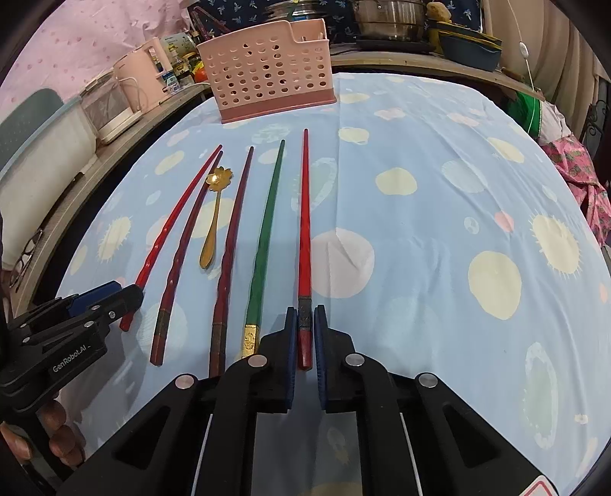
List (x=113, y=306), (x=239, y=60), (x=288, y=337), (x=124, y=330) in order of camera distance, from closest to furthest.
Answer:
1. (x=288, y=337)
2. (x=113, y=306)
3. (x=124, y=330)
4. (x=239, y=60)

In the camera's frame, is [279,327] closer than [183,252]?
Yes

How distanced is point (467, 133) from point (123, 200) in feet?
1.505

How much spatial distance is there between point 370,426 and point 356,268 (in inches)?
3.81

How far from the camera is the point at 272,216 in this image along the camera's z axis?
0.172 meters

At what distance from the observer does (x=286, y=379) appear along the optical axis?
0.072 meters

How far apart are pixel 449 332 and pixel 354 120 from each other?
0.248 m

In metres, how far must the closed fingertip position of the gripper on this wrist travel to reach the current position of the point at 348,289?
0.028

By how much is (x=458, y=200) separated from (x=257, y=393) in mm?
180

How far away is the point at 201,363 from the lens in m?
0.118

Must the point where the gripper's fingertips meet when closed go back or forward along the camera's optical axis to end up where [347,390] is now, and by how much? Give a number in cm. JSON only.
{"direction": "back", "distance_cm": 6.2}

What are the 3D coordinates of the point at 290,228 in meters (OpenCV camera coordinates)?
(-0.012, -0.019, 0.163)

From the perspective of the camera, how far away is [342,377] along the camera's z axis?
7.2 centimetres

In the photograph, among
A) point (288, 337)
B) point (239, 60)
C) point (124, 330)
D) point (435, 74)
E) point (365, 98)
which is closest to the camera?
point (288, 337)

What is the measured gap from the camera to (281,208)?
177 millimetres

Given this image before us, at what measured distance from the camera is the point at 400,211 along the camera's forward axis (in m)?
0.154

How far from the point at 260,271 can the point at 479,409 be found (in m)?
0.151

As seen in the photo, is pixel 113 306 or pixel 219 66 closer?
pixel 113 306

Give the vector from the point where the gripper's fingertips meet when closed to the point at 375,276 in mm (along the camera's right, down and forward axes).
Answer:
(38, -25, 2)

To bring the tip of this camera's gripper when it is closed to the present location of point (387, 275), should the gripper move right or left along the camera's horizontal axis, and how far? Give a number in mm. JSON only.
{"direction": "right", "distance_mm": 45}

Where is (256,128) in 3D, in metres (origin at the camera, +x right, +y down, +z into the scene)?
(-0.067, -0.168, 0.273)

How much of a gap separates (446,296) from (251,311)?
11.2cm

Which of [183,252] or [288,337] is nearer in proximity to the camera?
[288,337]

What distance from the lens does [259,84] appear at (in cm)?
26.9

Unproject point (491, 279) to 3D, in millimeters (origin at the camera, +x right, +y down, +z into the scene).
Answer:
(114, 15, 113)

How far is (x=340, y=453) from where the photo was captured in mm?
81

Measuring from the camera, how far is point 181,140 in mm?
313
